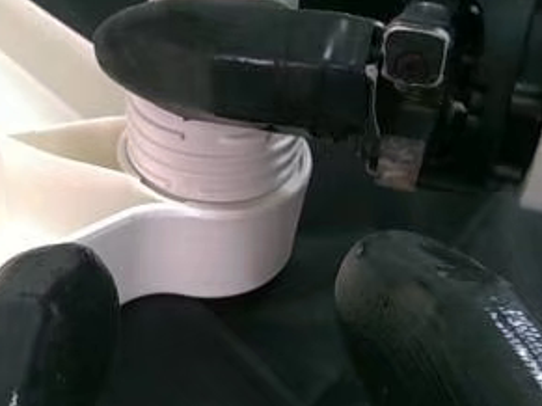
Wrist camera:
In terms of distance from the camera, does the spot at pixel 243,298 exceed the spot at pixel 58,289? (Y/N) Y
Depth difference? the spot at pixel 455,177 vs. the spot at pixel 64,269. about 0.07 meters
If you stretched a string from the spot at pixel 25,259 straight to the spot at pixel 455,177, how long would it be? about 0.09 meters
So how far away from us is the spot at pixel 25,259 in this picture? about 0.09 meters
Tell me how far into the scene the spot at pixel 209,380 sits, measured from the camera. about 0.18 meters
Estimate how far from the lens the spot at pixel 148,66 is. about 0.15 meters
